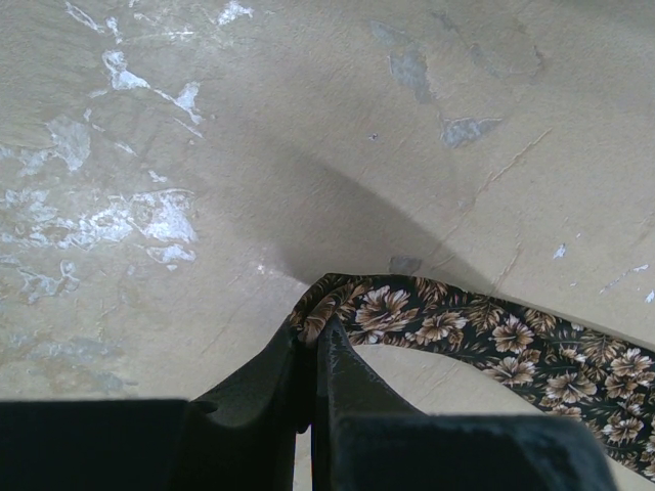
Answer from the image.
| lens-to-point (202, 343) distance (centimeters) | 21 |
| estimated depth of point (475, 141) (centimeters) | 20 |
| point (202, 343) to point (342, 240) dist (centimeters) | 8 |
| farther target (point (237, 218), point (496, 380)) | point (496, 380) |
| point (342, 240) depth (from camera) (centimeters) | 21 |
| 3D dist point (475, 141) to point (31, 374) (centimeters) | 23 |
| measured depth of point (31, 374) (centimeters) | 21 |
